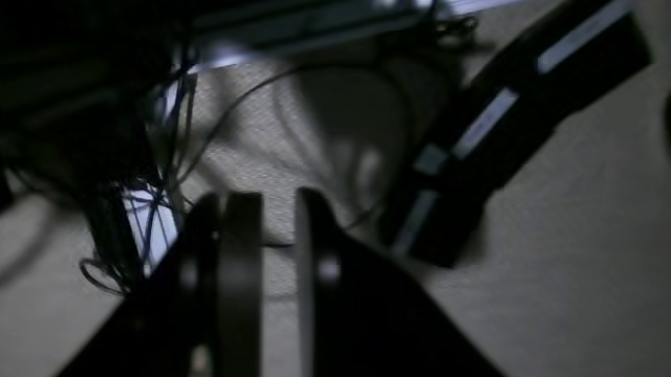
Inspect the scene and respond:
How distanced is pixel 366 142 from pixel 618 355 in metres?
0.202

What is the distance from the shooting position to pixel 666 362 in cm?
36.1

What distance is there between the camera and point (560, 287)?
0.344 m

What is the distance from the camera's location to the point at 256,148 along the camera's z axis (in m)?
0.314

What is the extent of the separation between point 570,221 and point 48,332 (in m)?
0.328

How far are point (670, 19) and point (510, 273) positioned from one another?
0.485ft

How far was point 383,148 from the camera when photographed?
1.040 feet

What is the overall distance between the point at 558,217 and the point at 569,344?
0.270ft

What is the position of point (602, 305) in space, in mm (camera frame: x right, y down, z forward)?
(153, 69, 348)

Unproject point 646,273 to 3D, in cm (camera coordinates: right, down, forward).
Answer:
(17.4, 5.0, 34.4)

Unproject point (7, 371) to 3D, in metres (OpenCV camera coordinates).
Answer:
(-0.225, 0.125, 0.363)

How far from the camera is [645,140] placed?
32.2 cm

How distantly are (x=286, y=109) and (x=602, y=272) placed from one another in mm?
202

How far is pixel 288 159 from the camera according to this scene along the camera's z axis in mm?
316

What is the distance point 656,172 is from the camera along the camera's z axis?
0.327m

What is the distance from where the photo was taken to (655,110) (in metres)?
0.317

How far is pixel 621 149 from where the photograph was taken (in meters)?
0.322
